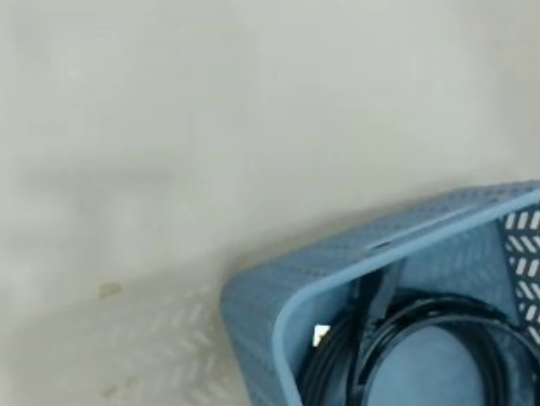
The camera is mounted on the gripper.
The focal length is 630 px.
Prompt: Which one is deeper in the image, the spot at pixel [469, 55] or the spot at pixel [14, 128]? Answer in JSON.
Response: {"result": "spot at pixel [469, 55]"}

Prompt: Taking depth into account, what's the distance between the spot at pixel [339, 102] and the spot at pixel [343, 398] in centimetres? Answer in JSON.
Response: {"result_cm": 18.6}

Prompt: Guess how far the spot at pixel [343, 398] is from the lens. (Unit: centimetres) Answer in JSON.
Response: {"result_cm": 38.6}

